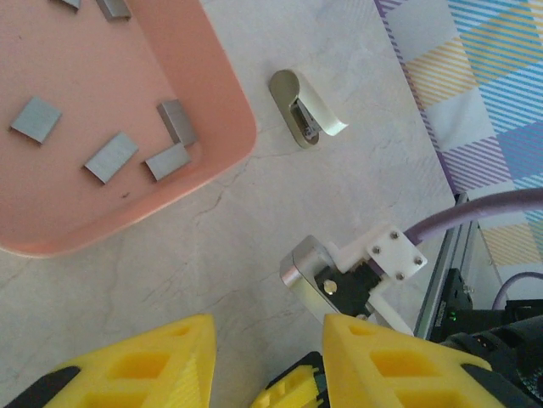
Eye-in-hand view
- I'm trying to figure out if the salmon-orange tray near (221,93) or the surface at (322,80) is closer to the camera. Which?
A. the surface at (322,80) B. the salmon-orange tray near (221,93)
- B
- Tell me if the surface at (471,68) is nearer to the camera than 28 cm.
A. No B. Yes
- A
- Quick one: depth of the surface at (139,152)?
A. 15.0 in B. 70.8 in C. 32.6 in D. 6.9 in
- D
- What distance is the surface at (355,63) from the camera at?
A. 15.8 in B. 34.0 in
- A
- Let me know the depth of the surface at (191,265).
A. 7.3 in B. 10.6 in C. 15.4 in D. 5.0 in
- A
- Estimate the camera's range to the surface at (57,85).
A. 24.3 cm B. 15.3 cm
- B
